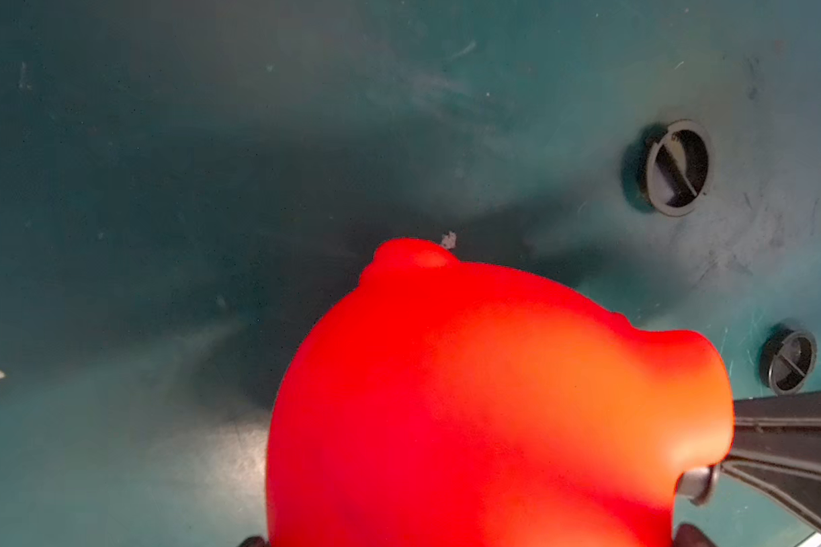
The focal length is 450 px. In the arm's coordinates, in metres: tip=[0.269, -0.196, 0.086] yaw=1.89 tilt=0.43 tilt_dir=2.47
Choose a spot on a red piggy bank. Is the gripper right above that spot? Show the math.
Red piggy bank: at (489, 427)
Where the gripper would land: (468, 518)
Gap right in the image ≈ 0.002 m
Gap up in the image ≈ 0.024 m
Image right, in the arm's axes = (cos(yaw), sin(yaw)) = (cos(1.89), sin(1.89)) = (-0.314, 0.949)
Image up, in the arm's axes = (-sin(yaw), cos(yaw)) = (-0.949, -0.314)
Move = gap right × image right + gap up × image up = 0.002 × (-0.314, 0.949) + 0.024 × (-0.949, -0.314) = (-0.023, -0.006) m
Goal = tip + move = (0.269, -0.196) + (-0.023, -0.006) = (0.246, -0.202) m
Distance to move = √((-0.023)² + (-0.006)²) = 0.024 m
Lined up (within 0.02 m)? 0.024 ≥ 0.02, so no
